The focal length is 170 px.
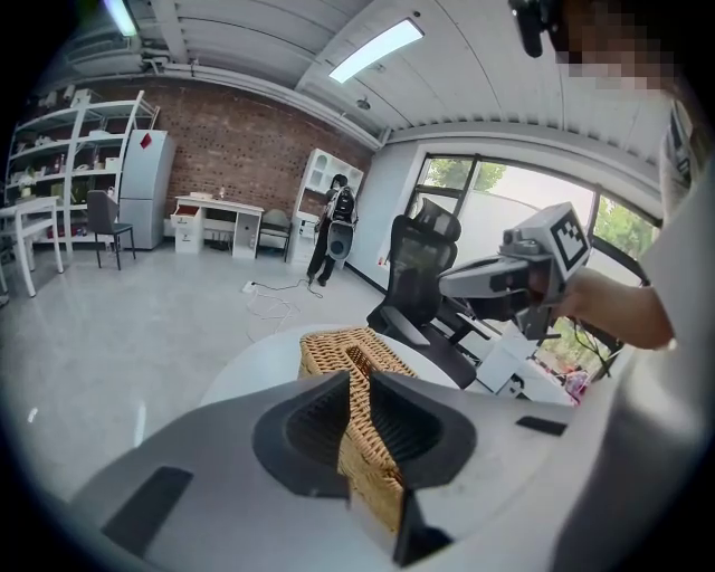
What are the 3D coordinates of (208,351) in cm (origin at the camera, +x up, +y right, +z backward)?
(-39.5, -94.3, -81.2)

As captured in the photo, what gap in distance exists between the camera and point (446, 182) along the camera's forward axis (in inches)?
88.50

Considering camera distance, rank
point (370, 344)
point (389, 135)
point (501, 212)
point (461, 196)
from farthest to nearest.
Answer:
1. point (389, 135)
2. point (461, 196)
3. point (501, 212)
4. point (370, 344)

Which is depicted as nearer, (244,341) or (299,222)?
(244,341)

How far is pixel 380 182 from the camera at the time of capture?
2872 mm

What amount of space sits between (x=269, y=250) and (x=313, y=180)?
1456 millimetres

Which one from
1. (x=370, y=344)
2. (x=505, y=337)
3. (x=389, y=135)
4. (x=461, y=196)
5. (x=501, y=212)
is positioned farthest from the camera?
(x=389, y=135)

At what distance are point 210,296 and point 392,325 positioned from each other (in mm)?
1602

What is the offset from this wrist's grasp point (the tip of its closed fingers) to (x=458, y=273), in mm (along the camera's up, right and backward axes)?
(72, 111, -75)

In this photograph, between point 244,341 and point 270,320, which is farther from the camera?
point 270,320

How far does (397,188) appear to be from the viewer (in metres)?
2.599

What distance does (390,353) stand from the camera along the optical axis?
241 millimetres

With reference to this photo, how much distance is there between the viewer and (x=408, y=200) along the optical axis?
2.690 metres

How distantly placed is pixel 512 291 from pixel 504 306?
3.8cm

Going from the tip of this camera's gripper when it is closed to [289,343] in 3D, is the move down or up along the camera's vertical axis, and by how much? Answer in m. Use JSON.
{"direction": "down", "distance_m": 0.060}

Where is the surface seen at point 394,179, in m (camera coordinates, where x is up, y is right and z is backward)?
(1.919, 0.626, -2.630)

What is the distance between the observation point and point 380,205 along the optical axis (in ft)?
9.443

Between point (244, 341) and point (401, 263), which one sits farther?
point (244, 341)

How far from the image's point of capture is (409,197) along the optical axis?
2666 millimetres

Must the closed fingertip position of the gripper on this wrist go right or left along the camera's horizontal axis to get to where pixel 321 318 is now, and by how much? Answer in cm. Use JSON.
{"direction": "left", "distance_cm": 37.5}

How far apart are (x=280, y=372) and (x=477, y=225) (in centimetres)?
265.6

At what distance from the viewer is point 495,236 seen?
1.800 metres

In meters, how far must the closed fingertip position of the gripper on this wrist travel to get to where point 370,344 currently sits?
0.139

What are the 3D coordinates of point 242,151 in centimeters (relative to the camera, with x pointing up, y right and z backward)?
(208.1, -175.9, -183.2)

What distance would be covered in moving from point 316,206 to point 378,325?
111.20 inches

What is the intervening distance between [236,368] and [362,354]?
206 mm

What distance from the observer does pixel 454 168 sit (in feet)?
6.964
